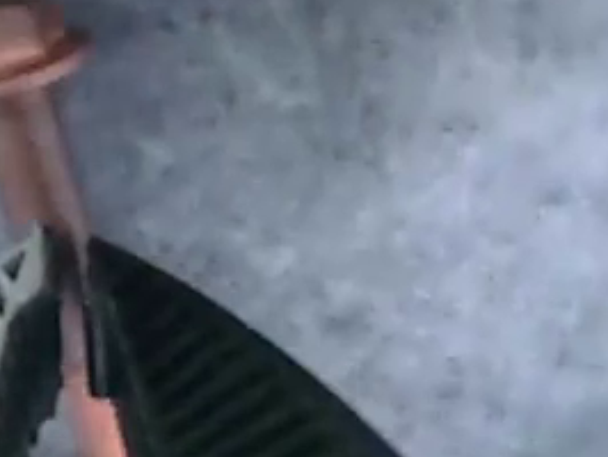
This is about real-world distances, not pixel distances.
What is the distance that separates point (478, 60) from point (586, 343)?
0.045 meters

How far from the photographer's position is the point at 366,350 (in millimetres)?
145

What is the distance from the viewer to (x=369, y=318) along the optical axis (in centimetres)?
14.4

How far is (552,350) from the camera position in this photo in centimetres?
15.3

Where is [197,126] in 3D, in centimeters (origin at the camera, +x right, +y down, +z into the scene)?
(-1.3, -1.3, 13.0)

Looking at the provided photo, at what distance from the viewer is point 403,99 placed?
137 millimetres

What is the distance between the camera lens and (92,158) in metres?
0.127

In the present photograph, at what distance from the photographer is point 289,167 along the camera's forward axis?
13.5 centimetres

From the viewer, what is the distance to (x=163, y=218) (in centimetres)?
13.2

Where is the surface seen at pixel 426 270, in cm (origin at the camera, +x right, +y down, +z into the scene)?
(1.6, 0.6, 14.4)

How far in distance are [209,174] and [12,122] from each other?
2.8 cm

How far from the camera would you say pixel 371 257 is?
0.142 meters

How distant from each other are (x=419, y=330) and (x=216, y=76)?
0.046 meters

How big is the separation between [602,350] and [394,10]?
5.9 cm

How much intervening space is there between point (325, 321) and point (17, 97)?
0.174 ft

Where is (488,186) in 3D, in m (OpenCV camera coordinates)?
(0.025, -0.006, 0.144)

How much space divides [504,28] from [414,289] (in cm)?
3.7

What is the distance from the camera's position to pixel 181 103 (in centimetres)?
12.9
